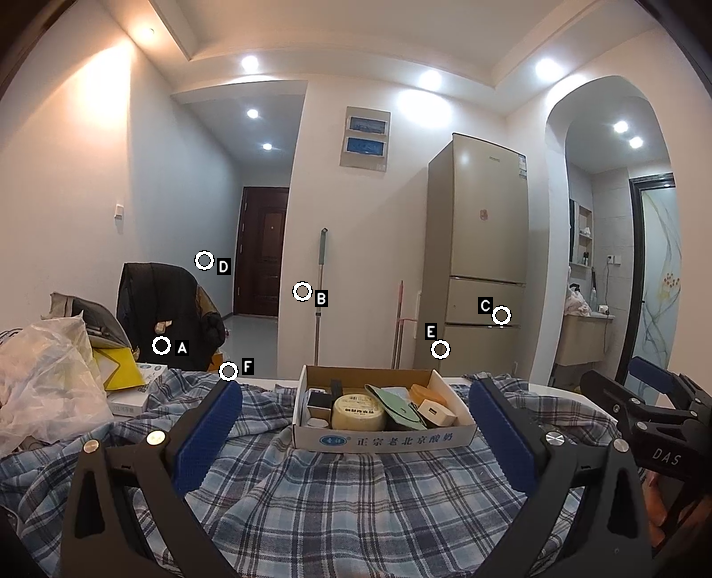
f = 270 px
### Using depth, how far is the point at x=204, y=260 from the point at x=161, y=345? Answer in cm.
217 cm

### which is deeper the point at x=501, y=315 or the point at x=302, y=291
the point at x=302, y=291

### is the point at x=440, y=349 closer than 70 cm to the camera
no

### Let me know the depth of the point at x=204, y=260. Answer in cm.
300 cm

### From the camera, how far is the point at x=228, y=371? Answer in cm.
211 cm

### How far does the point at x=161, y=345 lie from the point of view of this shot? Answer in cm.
115 cm

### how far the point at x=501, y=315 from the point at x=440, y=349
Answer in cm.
41 cm

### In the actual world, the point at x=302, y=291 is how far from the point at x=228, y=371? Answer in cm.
105 cm

